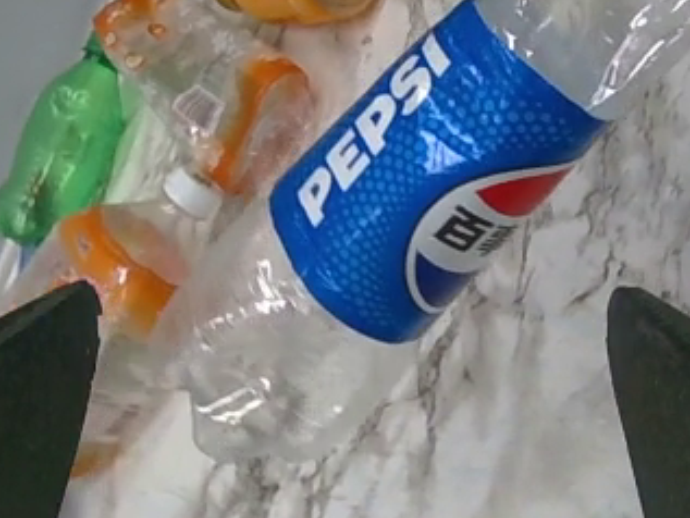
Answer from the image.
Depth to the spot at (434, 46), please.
roughly 18.4 centimeters

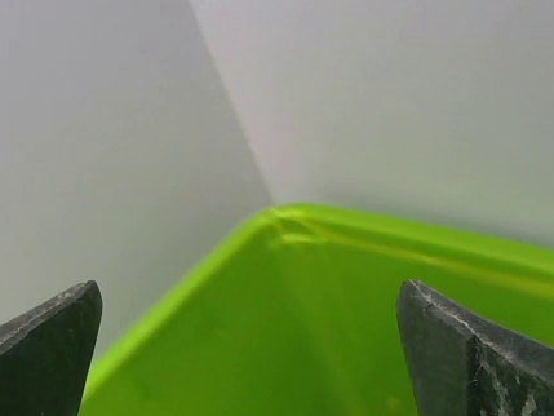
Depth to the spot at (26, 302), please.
roughly 36.6 centimeters

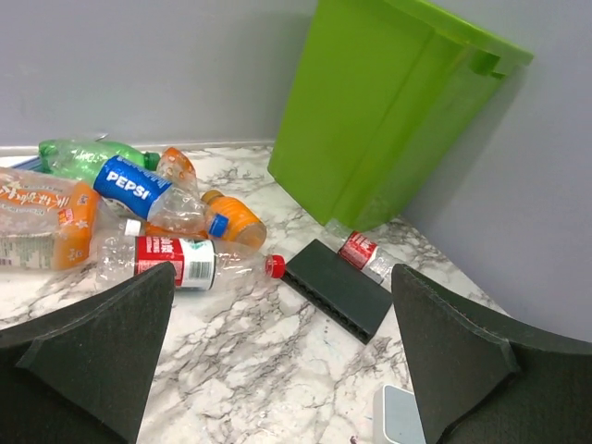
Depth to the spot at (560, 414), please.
roughly 5.7 centimeters

